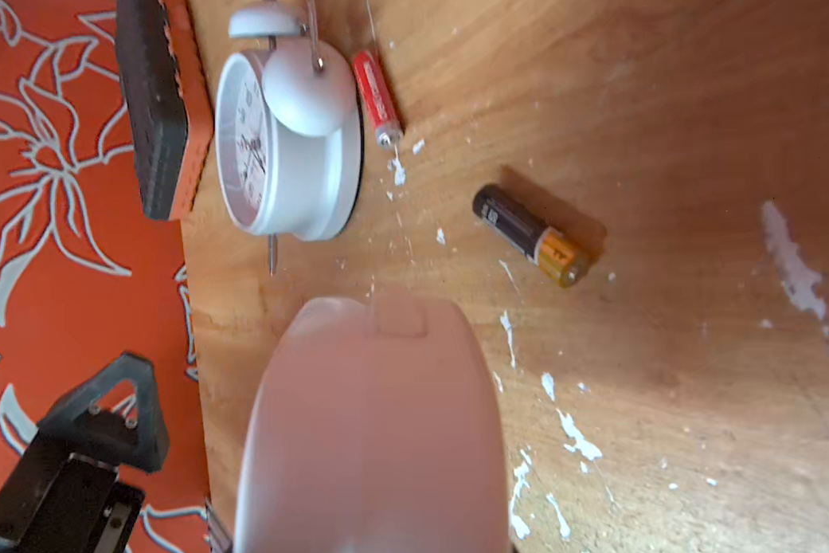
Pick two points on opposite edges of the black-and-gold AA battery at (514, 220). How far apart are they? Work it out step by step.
Real span ≈ 5.0 cm
Endpoints: (478, 190), (581, 276)
Span in the image = sqrt((581 - 478)^2 + (276 - 190)^2) = 134 px
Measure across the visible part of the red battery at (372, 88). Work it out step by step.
Real span ≈ 5.1 cm
Endpoints: (359, 52), (393, 146)
Span in the image = sqrt((393 - 359)^2 + (146 - 52)^2) = 100 px
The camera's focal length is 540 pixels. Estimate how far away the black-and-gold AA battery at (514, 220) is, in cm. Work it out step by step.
Depth = focal length * real span / span in the image = 540 * 5.0 / 134 = 20.1 cm
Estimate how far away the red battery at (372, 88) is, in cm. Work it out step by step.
Depth = focal length * real span / span in the image = 540 * 5.1 / 100 = 27.5 cm
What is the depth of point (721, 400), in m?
0.15
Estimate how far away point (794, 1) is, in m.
0.13
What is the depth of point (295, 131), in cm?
27.7
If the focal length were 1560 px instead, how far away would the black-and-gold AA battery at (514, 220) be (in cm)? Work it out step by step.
Depth = focal length * real span / span in the image = 1560 * 5.0 / 134 = 58.2 cm
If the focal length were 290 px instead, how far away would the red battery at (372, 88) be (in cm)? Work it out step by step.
Depth = focal length * real span / span in the image = 290 * 5.1 / 100 = 14.8 cm
